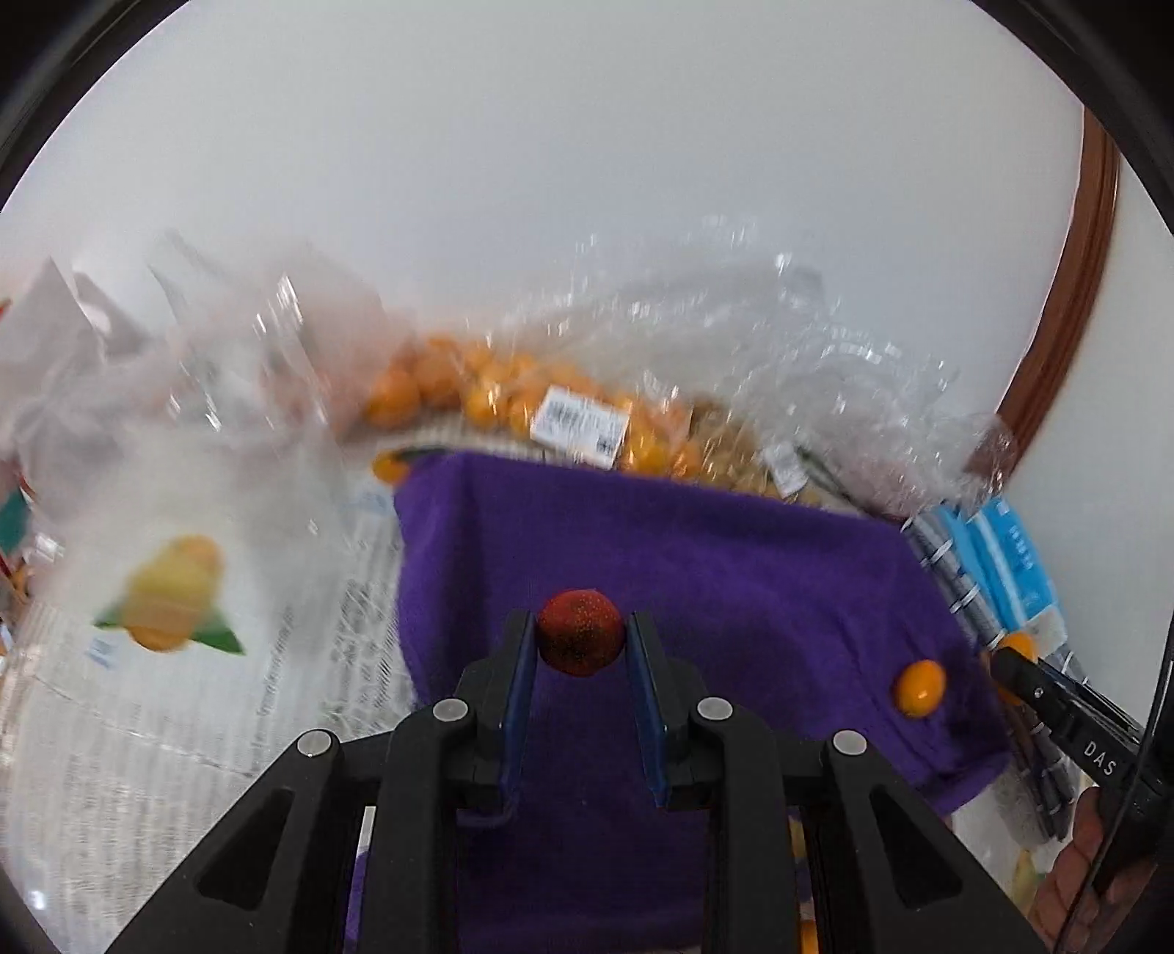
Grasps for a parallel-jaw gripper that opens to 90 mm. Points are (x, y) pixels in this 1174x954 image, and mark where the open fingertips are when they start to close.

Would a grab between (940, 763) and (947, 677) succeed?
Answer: No

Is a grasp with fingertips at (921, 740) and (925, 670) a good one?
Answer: Yes

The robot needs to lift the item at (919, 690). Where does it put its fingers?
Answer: [[893, 659], [932, 730]]

